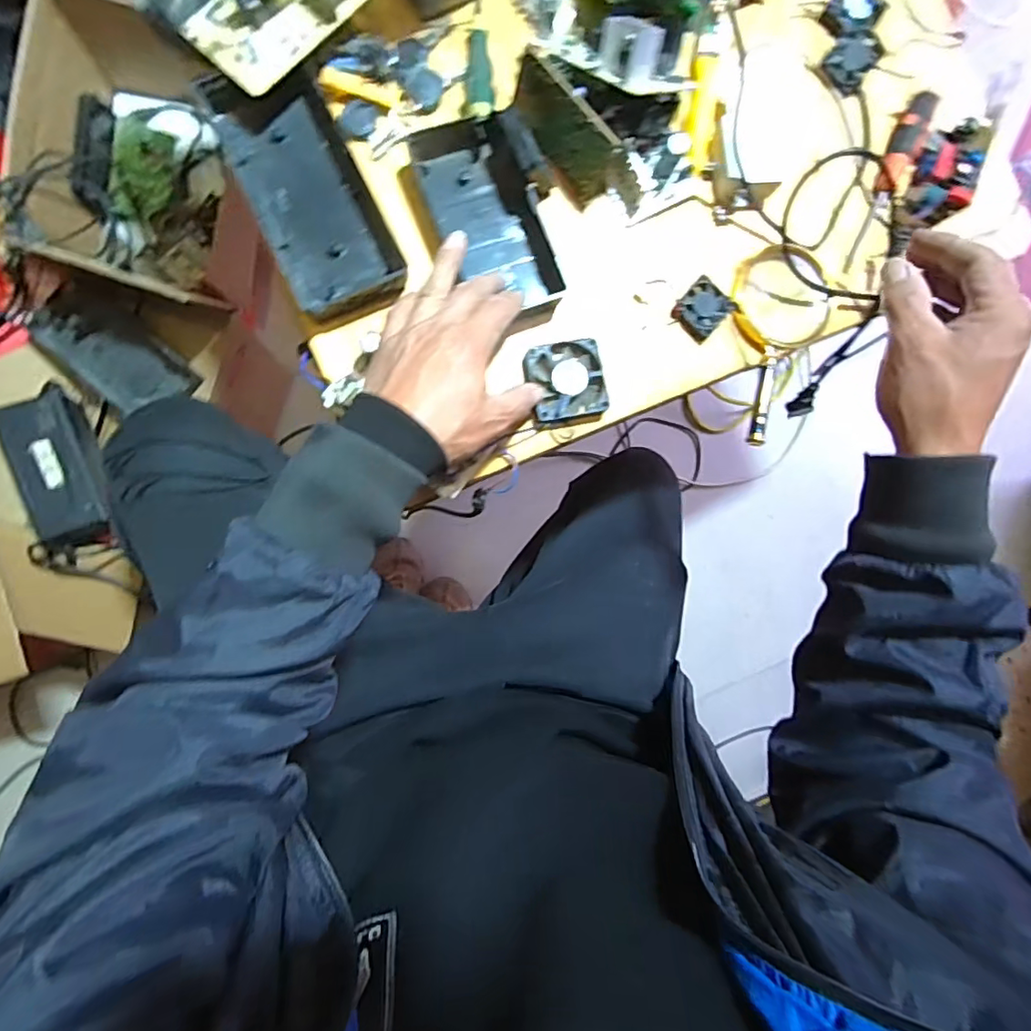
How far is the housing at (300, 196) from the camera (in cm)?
40.4
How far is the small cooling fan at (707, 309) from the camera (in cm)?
46.1
